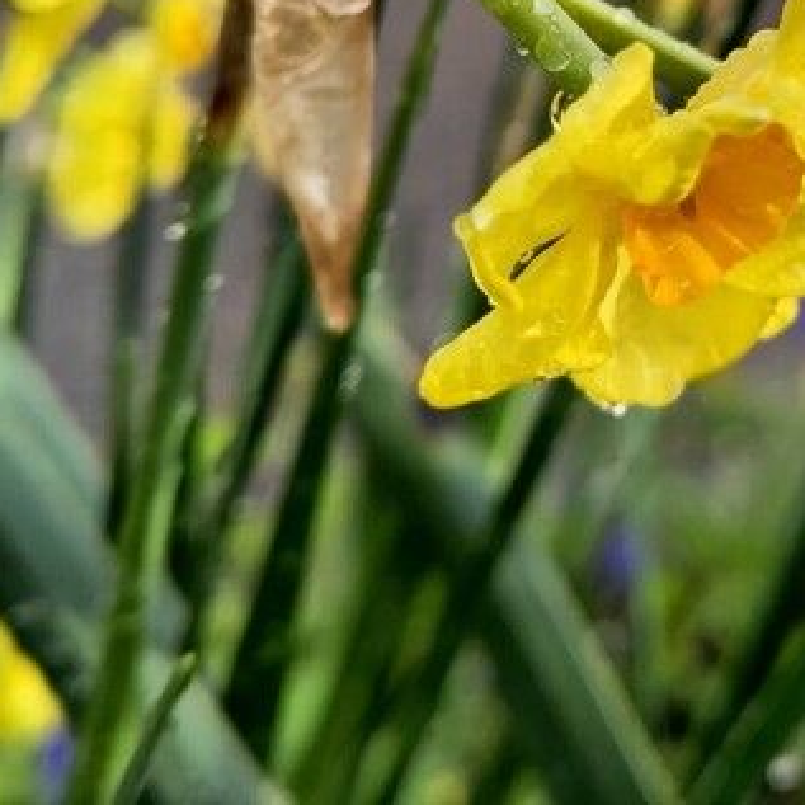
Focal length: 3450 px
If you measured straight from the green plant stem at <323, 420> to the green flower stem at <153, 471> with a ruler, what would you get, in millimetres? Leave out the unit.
43

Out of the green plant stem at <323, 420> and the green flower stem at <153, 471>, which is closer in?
green flower stem

